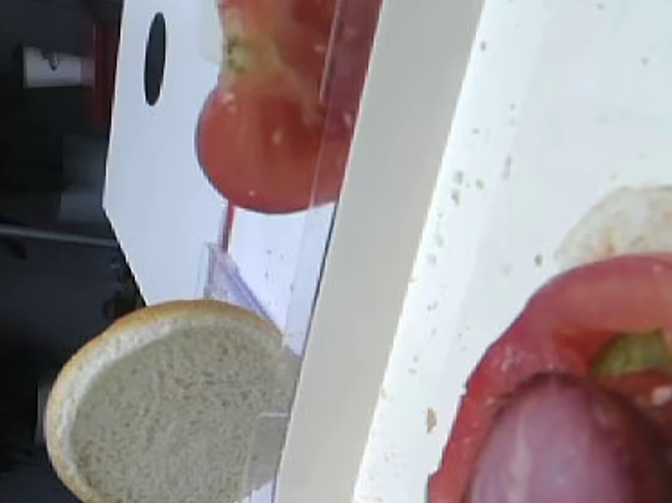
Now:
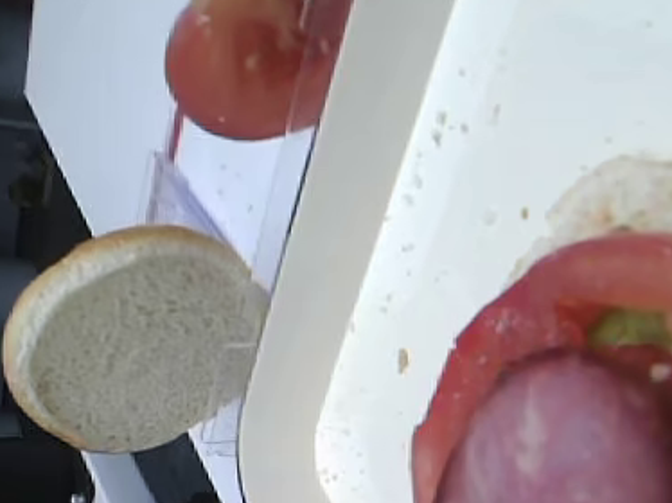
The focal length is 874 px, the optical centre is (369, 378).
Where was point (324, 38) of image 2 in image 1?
[346, 111]
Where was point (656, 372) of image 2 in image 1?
[658, 396]
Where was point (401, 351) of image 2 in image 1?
[429, 410]
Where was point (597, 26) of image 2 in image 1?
[597, 69]
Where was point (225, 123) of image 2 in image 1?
[255, 196]
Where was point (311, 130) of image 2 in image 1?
[336, 197]
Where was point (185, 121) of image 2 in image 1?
[235, 211]
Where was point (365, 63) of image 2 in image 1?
[383, 129]
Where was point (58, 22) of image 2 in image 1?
[131, 137]
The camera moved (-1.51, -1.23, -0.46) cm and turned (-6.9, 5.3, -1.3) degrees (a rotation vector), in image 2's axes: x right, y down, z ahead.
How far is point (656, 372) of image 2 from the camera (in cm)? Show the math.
Match in image 1: (658, 396)
Lens distortion: small
Without the rotation = (658, 396) rotated by (6.9, -5.3, 1.3) degrees = (572, 297)
Shift in x = 572 − 656 = -84 px
Pixels from centre = 572 − 369 = 203 px
Depth = (focal length × move right − pixels from centre × move ahead) ÷ shift = (874 × (-1.51) − 203 × (-0.46)) ÷ (-84) = (-1319.74 − (-93.38)) ÷ (-84) = -1226.36 ÷ (-84) = 14.6 cm
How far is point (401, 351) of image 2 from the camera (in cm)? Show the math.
Match in image 1: (429, 410)
Lens distortion: small
Without the rotation = (429, 410) rotated by (6.9, -5.3, 1.3) degrees = (348, 305)
Shift in x = 348 − 401 = -53 px
Pixels from centre = 348 − 369 = -21 px
Depth = (focal length × move right − pixels from centre × move ahead) ÷ shift = (874 × (-1.51) − (-21) × (-0.46)) ÷ (-53) = (-1319.74 − 9.66) ÷ (-53) = -1329.4 ÷ (-53) = 25.1 cm
